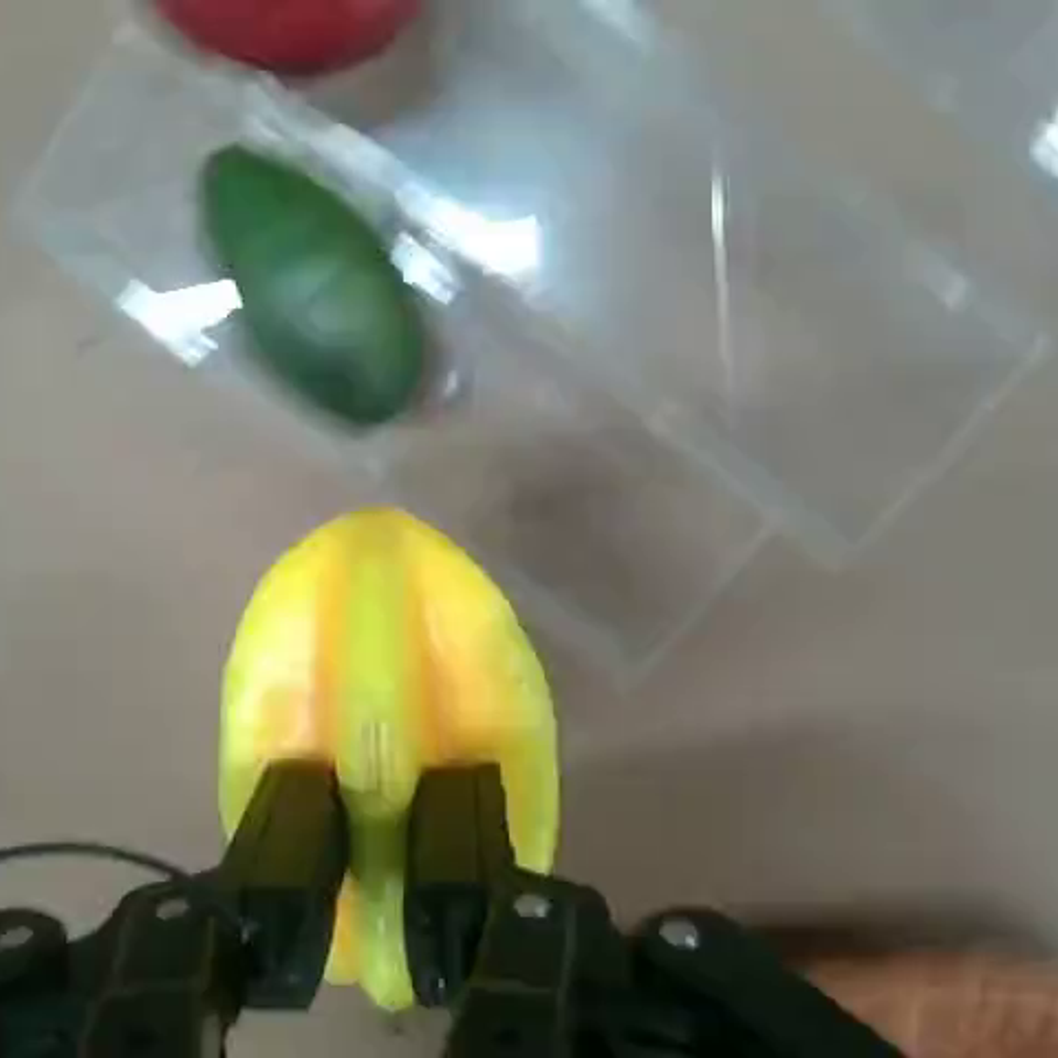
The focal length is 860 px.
Is the green fruit more than 0.08 metres wide, edge to edge? (yes/no)
No.
how long the green fruit in real life
0.092 metres.
